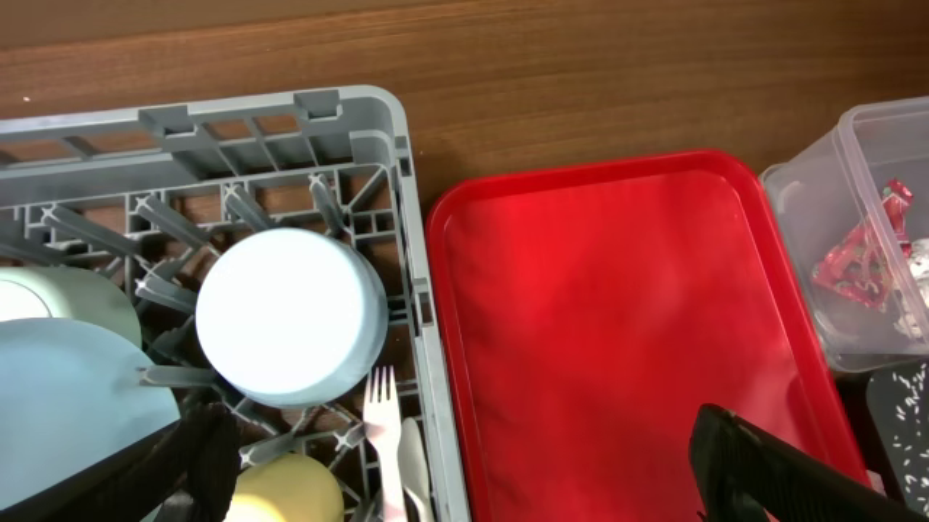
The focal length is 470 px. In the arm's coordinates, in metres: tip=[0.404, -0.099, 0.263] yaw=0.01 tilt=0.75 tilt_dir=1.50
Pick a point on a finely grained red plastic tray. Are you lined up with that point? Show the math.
Finely grained red plastic tray: pixel (620, 303)
Where the gripper would land if it went straight down: (440, 413)
Gap right in the picture ≈ 0.148 m
Gap up in the picture ≈ 0.086 m
Picture right, in the arm's axes = (cos(yaw), sin(yaw)) = (cos(0.01), sin(0.01)) = (1.000, 0.010)
Picture up, in the arm's axes = (-sin(yaw), cos(yaw)) = (-0.010, 1.000)
Move = gap right * picture right + gap up * picture up = 0.148 * (1.000, 0.010) + 0.086 * (-0.010, 1.000) = (0.147, 0.087) m
Target = tip + move = (0.404, -0.099) + (0.147, 0.087) = (0.551, -0.012) m
Distance to move = sqrt(0.147^2 + 0.087^2) = 0.171 m
Lined up (within 0.02 m)? 0.171 >= 0.02, so no
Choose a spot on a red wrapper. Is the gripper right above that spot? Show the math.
Red wrapper: pixel (849, 273)
Where the gripper would land if it went straight down: (440, 413)
Gap right in the picture ≈ 0.328 m
Gap up in the picture ≈ 0.108 m
Picture right, in the arm's axes = (cos(yaw), sin(yaw)) = (cos(0.01), sin(0.01)) = (1.000, 0.010)
Picture up, in the arm's axes = (-sin(yaw), cos(yaw)) = (-0.010, 1.000)
Move = gap right * picture right + gap up * picture up = 0.328 * (1.000, 0.010) + 0.108 * (-0.010, 1.000) = (0.327, 0.111) m
Target = tip + move = (0.404, -0.099) + (0.327, 0.111) = (0.731, 0.012) m
Distance to move = sqrt(0.327^2 + 0.111^2) = 0.345 m
Lined up (within 0.02 m)? 0.345 >= 0.02, so no
